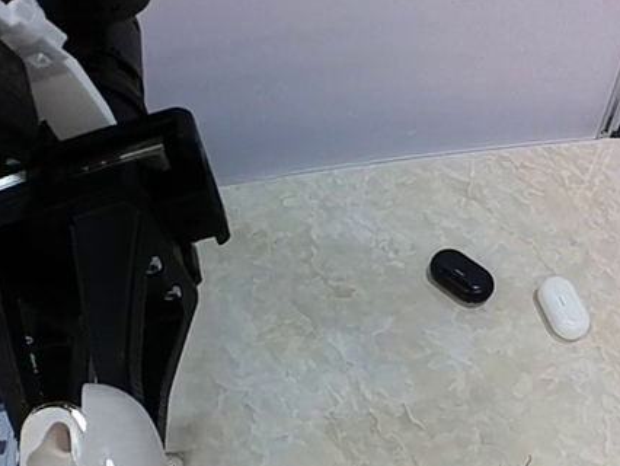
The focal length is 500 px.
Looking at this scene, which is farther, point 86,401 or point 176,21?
point 176,21

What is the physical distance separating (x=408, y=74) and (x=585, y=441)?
0.444 m

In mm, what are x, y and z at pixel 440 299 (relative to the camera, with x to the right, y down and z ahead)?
(123, 62, 456)

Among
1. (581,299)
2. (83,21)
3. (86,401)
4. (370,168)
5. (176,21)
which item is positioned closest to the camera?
(86,401)

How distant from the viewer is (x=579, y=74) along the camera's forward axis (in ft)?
2.001

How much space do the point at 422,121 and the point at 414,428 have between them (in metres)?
0.403

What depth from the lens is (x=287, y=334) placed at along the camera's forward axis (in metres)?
0.437

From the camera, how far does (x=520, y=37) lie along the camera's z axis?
555mm

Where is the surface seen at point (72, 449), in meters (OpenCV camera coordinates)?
(-0.056, 0.051, 0.100)

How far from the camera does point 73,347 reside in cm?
15.7

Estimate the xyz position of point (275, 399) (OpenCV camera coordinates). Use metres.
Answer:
(-0.028, 0.137, 0.393)

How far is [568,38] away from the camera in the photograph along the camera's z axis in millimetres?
564

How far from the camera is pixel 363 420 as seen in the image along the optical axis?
0.377 m

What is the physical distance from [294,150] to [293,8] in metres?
0.191

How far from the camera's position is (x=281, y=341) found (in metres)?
0.431

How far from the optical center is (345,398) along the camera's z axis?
39.1cm

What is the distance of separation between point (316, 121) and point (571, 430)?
1.452 ft

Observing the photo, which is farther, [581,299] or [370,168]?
[370,168]

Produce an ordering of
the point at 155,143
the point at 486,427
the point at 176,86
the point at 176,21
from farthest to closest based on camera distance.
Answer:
the point at 176,86, the point at 176,21, the point at 486,427, the point at 155,143

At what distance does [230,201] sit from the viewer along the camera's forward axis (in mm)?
558

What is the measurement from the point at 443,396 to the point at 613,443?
6.33 inches

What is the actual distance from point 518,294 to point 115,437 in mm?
437

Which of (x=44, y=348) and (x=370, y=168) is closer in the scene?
(x=44, y=348)
